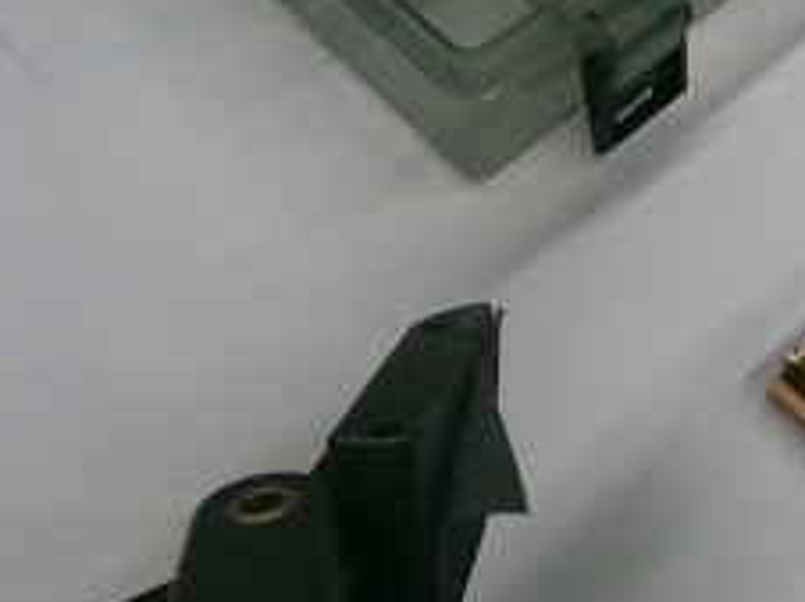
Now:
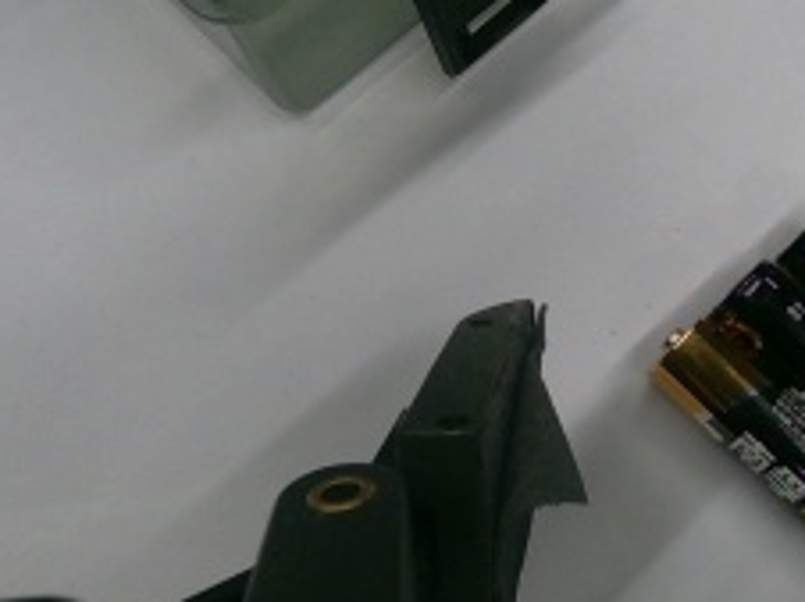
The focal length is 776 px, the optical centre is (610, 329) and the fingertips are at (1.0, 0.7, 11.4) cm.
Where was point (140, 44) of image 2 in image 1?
[349, 129]
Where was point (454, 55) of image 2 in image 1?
[607, 135]
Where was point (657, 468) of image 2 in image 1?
[776, 467]
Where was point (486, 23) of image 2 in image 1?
[628, 114]
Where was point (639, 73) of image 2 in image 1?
[744, 157]
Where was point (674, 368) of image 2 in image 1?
[792, 380]
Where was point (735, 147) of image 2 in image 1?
out of view
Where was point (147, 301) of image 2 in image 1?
[355, 323]
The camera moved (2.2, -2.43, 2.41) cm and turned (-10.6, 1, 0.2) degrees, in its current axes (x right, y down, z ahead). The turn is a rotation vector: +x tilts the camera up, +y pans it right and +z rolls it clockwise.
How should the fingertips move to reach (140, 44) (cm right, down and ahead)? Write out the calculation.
Same point in image 1: (349, 129)
Lens distortion: small
Without the rotation = (349, 129) rotated by (10.6, -1, -0.2) degrees = (314, -35)
Disparity in x = 314 − 140 = 174 px
Pixels from centre = 314 − 610 = -296 px
Depth = (focal length × move right − pixels from centre × move ahead) ÷ disparity = (776 × 2.2 − (-296) × 2.41) ÷ 174 = (1707.2 − (-713.36)) ÷ 174 = 2420.56 ÷ 174 = 13.9 cm
Right of the camera = (x − centre x) × depth ÷ focal length = (140 − 610) × 13.9 ÷ 776 = -8.4 cm
Down from the camera = (y − centre y) × depth ÷ focal length = (44 − 329) × 13.9 ÷ 776 = -5.1 cm
Offset = (right, down, depth) − fingertips = (-8.4, -5.1, 13.9) − (1.0, 0.7, 11.4) = (-9.4, -5.8, 2.5) cm
Between the fingers? no
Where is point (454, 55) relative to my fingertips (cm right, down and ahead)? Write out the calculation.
Same point in image 1: (607, 135)
Lens distortion: small
Without the rotation = (607, 135) rotated by (10.6, -1, -0.2) degrees = (592, -27)
Disparity in x = 592 − 454 = 138 px
Pixels from centre = 592 − 610 = -18 px
Depth = (focal length × move right − pixels from centre × move ahead) ÷ disparity = (776 × 2.2 − (-18) × 2.41) ÷ 138 = (1707.2 − (-43.38)) ÷ 138 = 1750.58 ÷ 138 = 12.7 cm
Right of the camera = (x − centre x) × depth ÷ focal length = (454 − 610) × 12.7 ÷ 776 = -2.6 cm
Down from the camera = (y − centre y) × depth ÷ focal length = (55 − 329) × 12.7 ÷ 776 = -4.5 cm
Offset = (right, down, depth) − fingertips = (-2.6, -4.5, 12.7) − (1.0, 0.7, 11.4) = (-3.6, -5.2, 1.3) cm
Between the fingers? no
